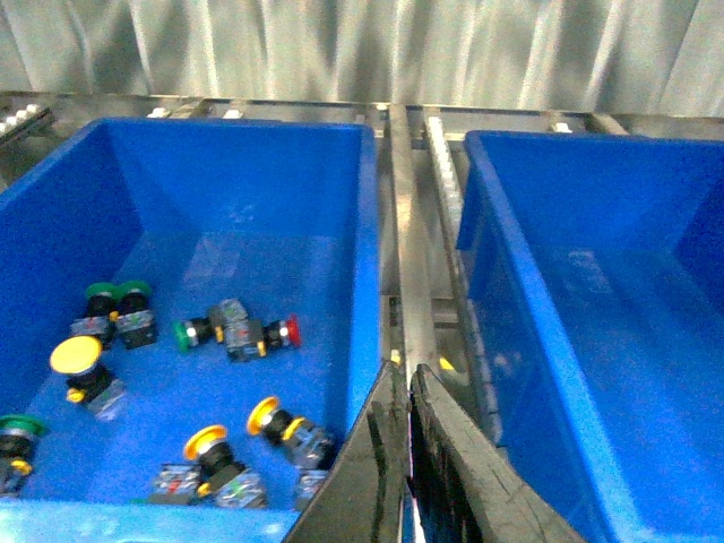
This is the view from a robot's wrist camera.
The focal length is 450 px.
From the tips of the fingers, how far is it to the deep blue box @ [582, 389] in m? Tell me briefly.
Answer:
Estimated at 0.224 m.
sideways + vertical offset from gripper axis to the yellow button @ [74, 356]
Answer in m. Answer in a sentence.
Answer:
You'd move 0.276 m left and 0.203 m down.
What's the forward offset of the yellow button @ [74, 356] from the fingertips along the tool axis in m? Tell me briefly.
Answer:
About 0.248 m, forward only.
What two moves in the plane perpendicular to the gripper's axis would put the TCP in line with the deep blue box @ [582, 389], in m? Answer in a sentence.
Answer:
It's 0.129 m right and 0.130 m down.
